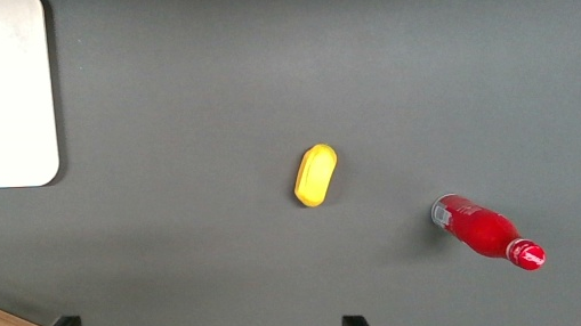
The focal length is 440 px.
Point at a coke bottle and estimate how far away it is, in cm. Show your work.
Pixel: (484, 229)
Opposite edges: (479, 252), (498, 214)
Apparent span = sqrt((498 - 479)^2 + (252 - 214)^2) = 42 px
Real span: about 4.8 cm
Distance = focal length * real span / apparent span = 440 * 4.8 / 42 = 50.3 cm
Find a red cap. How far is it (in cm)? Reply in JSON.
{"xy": [524, 253], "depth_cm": 43.2}
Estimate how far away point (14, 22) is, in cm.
57.2
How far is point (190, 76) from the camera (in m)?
0.583
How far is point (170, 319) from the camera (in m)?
0.634
